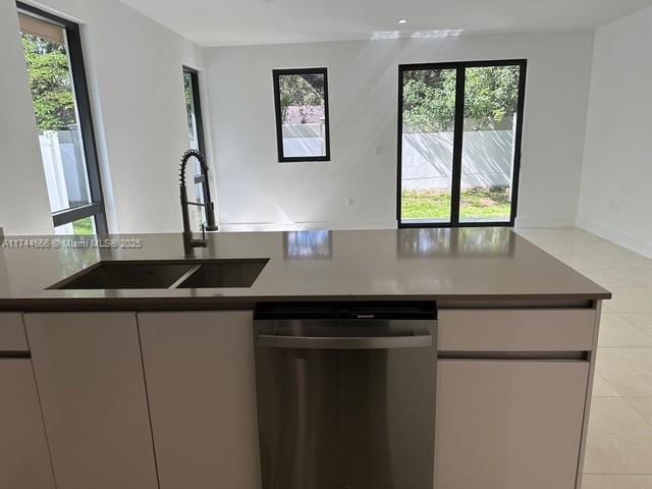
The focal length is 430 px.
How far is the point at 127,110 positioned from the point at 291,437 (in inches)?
145

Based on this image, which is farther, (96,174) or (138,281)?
(96,174)

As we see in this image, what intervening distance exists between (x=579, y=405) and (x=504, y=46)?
18.4ft

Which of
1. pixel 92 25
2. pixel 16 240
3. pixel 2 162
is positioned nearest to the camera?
pixel 16 240

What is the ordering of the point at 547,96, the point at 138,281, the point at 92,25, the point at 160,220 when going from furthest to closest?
1. the point at 547,96
2. the point at 160,220
3. the point at 92,25
4. the point at 138,281

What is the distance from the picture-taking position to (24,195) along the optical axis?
2791mm

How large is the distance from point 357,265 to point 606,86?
5431 millimetres

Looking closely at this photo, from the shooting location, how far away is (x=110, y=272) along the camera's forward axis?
1.79 meters

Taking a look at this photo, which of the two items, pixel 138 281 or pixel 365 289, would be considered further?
pixel 138 281

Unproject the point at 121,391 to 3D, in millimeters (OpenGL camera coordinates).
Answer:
(-687, -495, -1438)

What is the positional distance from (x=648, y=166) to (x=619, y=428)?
368 cm

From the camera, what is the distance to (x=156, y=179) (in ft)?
15.0

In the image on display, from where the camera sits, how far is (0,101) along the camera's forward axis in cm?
258

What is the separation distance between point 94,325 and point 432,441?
1158mm

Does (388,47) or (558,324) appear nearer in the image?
(558,324)

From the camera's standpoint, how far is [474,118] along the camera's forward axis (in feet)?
19.6

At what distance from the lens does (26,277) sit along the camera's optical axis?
1.54 metres

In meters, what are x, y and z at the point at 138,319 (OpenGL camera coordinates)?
(-0.60, -0.24, -1.37)

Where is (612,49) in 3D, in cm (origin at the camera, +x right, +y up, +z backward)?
(348, 237, -519)

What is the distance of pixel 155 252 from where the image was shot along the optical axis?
189 centimetres

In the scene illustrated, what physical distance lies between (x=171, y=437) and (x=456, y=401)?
38.4 inches

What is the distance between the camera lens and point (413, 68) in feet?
19.5

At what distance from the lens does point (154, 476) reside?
4.99 ft
